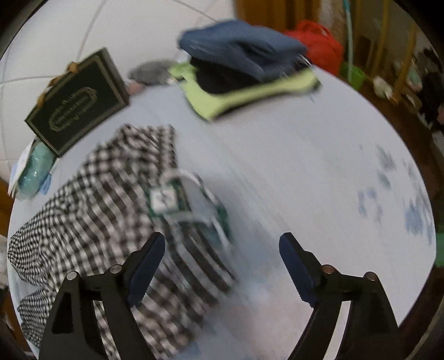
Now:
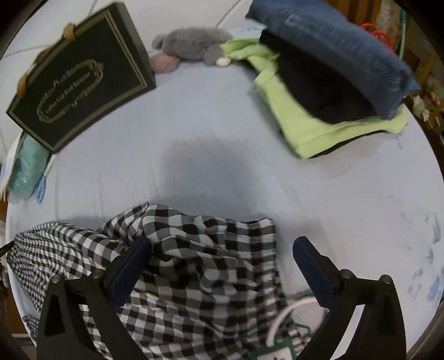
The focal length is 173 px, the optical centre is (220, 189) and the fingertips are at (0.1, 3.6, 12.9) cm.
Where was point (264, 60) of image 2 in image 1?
[190, 74]
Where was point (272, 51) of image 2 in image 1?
[194, 67]
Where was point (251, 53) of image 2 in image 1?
[184, 71]
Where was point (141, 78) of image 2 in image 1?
[119, 99]
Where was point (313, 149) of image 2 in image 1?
[211, 112]
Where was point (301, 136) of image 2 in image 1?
[203, 108]
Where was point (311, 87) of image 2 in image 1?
[208, 79]
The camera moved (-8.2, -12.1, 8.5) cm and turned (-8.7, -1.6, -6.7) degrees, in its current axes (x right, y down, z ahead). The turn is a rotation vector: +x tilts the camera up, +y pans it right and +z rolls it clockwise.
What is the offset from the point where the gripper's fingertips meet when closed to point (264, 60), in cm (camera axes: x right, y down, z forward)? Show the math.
Same point in image 1: (190, 74)
Lens distortion: too large to triangulate
Depth by eye: about 17.6 cm
Right of the camera: about 5.9 cm
Down from the camera: about -17.3 cm
Offset = (right, down, depth) - fingertips = (5.9, -17.3, 17.6) - (0.1, 3.6, 12.9) = (5.8, -20.9, 4.7) cm
Between the fingers? no
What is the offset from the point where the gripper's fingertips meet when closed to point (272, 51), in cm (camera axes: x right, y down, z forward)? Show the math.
Same point in image 1: (194, 67)
Lens distortion: too large to triangulate
Depth by eye: about 16.5 cm
Right of the camera: about 6.9 cm
Down from the camera: about -18.2 cm
Offset = (right, down, depth) - fingertips = (6.9, -18.2, 16.5) - (0.1, 3.6, 12.9) = (6.8, -21.8, 3.6) cm
Between the fingers? no
